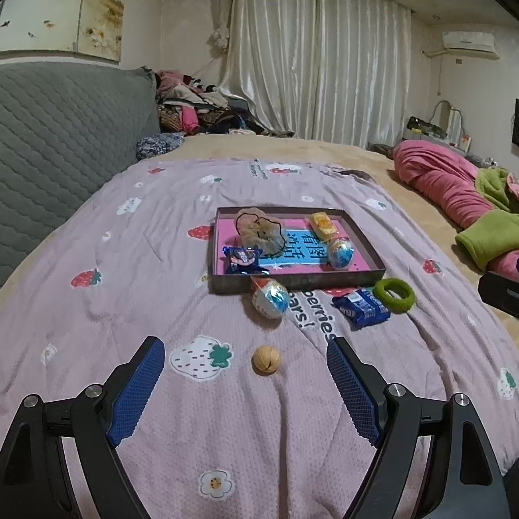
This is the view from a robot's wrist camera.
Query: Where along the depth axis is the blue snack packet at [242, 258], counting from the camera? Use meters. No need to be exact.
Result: 0.41 meters
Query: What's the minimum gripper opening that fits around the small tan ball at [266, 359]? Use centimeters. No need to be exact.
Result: 3 centimeters
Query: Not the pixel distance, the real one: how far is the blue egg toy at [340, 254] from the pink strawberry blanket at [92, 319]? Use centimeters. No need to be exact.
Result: 41 centimeters
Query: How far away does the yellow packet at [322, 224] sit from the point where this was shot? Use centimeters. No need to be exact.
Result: 50 centimeters
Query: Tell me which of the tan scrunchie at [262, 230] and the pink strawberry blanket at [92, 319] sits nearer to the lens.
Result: the pink strawberry blanket
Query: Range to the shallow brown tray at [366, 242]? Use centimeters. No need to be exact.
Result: 47 centimeters
